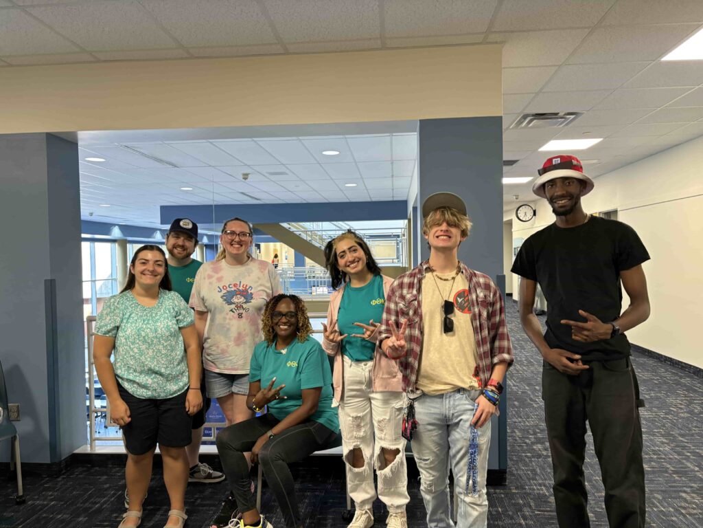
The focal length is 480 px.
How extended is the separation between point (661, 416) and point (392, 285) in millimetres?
3608

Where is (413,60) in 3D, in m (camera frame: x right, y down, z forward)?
(0.39, -1.26, 2.96)

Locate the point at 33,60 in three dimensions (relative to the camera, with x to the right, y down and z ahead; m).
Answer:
(-2.03, -1.30, 3.05)

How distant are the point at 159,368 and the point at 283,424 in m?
0.67

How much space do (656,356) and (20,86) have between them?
24.8 ft

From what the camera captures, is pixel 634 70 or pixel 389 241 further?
pixel 389 241

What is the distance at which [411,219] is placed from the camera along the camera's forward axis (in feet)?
31.2

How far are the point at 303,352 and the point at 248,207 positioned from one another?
951 cm

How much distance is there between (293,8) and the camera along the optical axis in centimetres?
245

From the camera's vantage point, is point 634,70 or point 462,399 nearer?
point 462,399

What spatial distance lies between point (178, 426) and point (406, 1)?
242 cm

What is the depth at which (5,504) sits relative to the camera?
9.15ft

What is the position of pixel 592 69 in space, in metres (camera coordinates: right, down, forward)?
(1.71, -1.37, 3.38)

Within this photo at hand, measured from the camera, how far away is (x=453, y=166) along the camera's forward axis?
298cm

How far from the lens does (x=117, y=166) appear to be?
6629 mm

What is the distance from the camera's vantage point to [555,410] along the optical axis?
6.40 feet

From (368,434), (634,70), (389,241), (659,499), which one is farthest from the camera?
(389,241)

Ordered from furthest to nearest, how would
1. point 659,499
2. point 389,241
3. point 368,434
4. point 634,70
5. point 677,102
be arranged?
1. point 389,241
2. point 677,102
3. point 634,70
4. point 659,499
5. point 368,434

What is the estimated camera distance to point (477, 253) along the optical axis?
2.96 m

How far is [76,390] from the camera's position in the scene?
10.9ft

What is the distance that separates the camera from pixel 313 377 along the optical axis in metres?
2.37

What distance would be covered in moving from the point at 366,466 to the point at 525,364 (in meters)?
4.43

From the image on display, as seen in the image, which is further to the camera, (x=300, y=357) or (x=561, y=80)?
(x=561, y=80)
